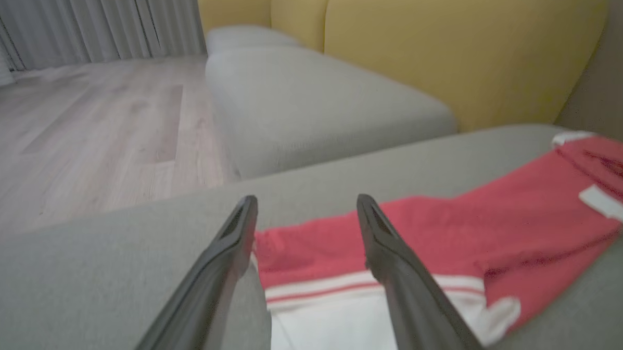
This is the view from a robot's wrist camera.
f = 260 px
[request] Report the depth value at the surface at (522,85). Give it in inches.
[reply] 24.5 in.
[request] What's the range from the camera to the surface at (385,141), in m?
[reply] 0.599 m.
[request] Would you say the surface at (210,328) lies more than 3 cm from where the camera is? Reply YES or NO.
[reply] YES.
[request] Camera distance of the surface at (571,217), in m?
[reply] 0.251 m.
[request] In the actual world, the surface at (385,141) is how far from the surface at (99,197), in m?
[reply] 0.971 m.
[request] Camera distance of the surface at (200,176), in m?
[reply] 0.981 m.
